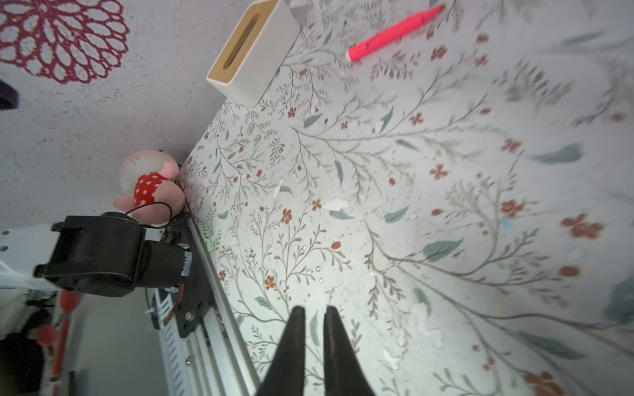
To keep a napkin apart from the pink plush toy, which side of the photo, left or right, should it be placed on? right
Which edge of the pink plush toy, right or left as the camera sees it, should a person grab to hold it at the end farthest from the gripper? left
